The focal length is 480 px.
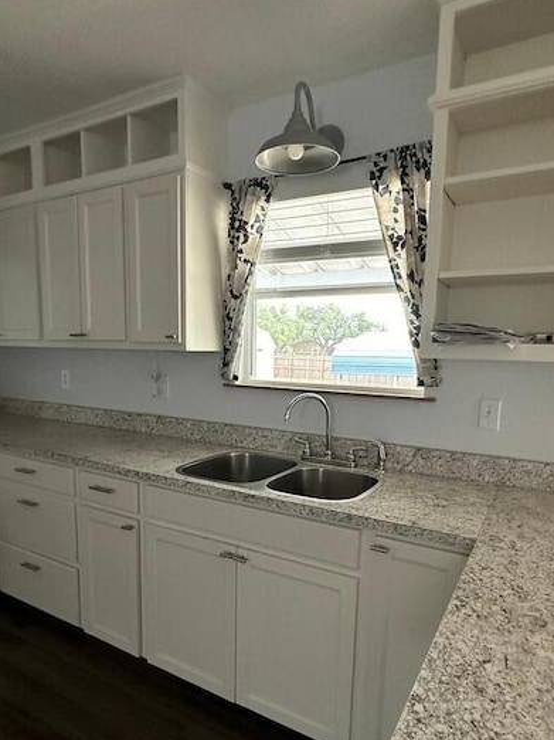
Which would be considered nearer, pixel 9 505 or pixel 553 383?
pixel 553 383

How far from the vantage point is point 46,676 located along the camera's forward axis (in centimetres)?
191

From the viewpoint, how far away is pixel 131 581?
6.48ft

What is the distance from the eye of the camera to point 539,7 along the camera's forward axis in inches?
63.2

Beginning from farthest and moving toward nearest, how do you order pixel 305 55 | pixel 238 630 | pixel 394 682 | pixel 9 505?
pixel 9 505, pixel 305 55, pixel 238 630, pixel 394 682

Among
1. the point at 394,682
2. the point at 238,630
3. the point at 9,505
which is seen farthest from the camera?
the point at 9,505

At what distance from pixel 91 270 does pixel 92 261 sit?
0.04 metres

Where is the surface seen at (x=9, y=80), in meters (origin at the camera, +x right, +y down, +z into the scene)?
(-1.15, -1.22, 2.21)

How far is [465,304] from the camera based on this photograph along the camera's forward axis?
1.83 meters

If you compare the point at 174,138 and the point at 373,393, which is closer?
the point at 373,393

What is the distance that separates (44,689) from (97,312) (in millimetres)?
1702

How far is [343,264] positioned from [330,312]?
0.22 m

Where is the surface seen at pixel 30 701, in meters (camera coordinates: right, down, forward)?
(-0.98, 1.31, 1.77)

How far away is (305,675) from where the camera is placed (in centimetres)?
158

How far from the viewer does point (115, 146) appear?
8.60ft

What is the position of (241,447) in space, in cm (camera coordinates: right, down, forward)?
(-18, 39, 234)

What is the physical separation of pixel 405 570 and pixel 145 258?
68.2 inches

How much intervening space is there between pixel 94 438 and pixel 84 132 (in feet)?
5.00

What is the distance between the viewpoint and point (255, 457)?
225 cm

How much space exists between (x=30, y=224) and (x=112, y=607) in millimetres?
2028

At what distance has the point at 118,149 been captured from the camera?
263 cm

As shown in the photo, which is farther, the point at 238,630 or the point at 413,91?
the point at 413,91

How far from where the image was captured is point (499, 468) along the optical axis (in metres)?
1.80
